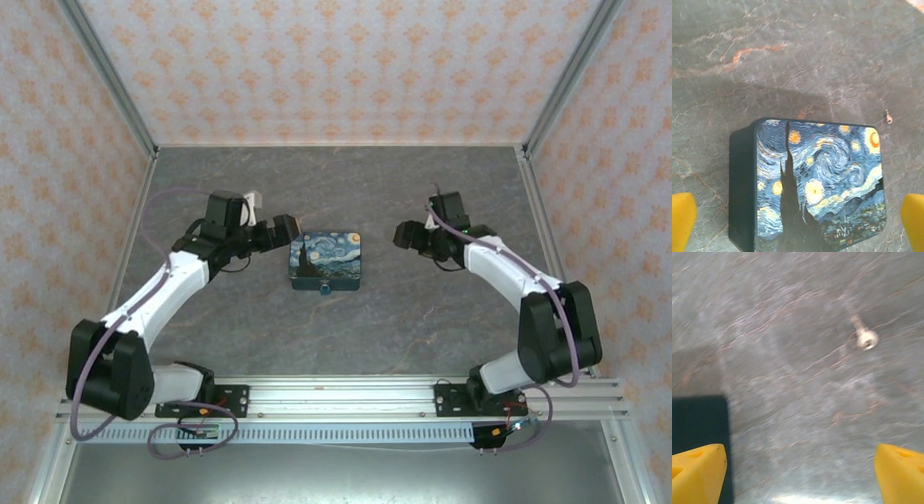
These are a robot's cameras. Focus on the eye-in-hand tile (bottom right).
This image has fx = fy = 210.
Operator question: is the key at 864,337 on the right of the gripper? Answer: Yes
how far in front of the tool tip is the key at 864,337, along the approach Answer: 9.6 cm
